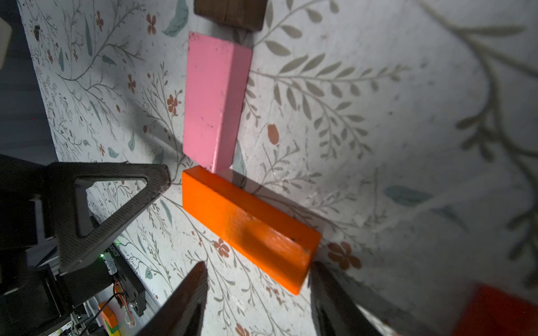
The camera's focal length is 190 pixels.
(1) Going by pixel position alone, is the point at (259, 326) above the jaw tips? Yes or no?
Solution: no
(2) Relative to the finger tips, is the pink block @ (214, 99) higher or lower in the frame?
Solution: higher
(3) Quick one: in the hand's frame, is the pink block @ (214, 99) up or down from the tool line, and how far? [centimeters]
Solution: 7.4 cm up
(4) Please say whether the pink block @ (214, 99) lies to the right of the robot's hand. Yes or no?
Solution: no
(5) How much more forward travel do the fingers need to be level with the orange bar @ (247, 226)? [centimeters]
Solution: 0.9 cm
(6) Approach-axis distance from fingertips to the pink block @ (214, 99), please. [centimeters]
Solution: 3.1 cm
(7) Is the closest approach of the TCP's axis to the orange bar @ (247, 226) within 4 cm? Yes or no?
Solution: yes
